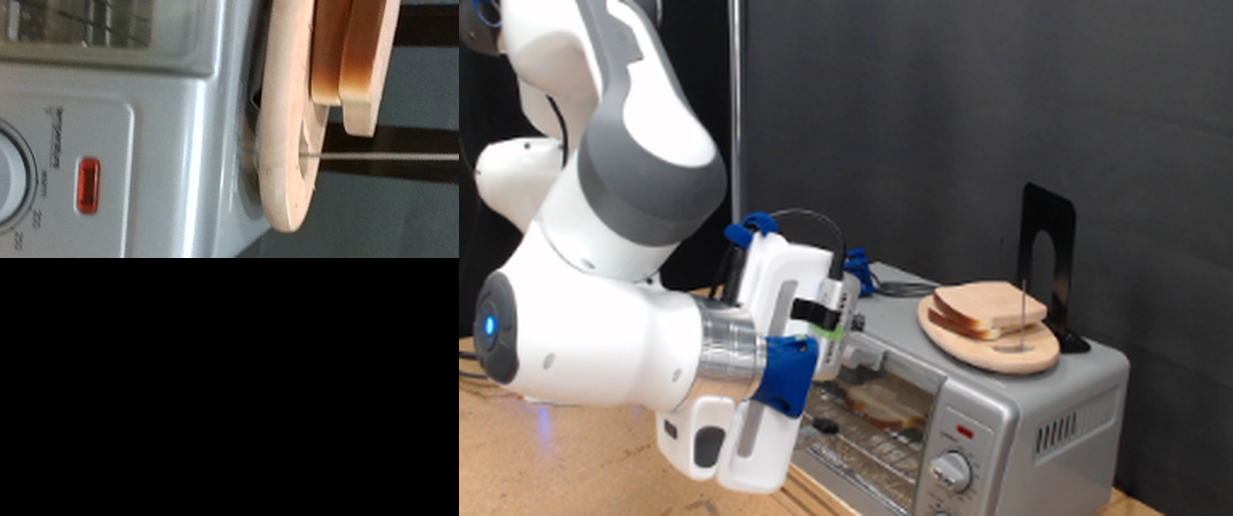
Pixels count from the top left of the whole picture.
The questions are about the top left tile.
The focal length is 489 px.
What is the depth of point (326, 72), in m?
0.196
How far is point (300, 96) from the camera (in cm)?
18.9
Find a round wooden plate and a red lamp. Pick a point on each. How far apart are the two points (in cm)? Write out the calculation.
Round wooden plate: pixel (286, 140), depth ~ 17.4 cm
Red lamp: pixel (87, 185), depth ~ 16.3 cm
Difference across the image ~ 7.0 cm
Depth difference = 17.4 - 16.3 = 1.1 cm
Straight-line distance = sqrt(difference across the image**2 + depth difference**2) = sqrt(7.0**2 + 1.1**2) = 7.1 cm
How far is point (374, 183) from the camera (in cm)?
45.3
